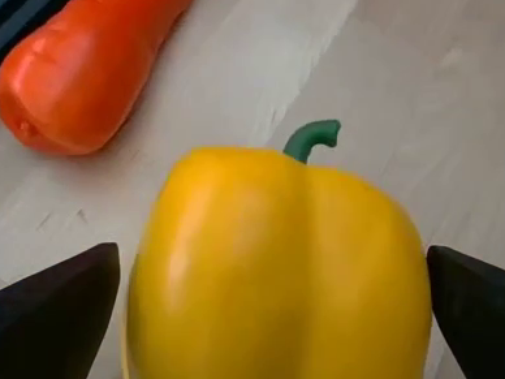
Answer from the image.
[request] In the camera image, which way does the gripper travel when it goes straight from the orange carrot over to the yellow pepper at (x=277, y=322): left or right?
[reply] Right
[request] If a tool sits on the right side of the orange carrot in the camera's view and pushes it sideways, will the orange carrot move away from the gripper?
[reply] Yes
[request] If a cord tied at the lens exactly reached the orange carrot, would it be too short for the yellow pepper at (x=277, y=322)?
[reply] No
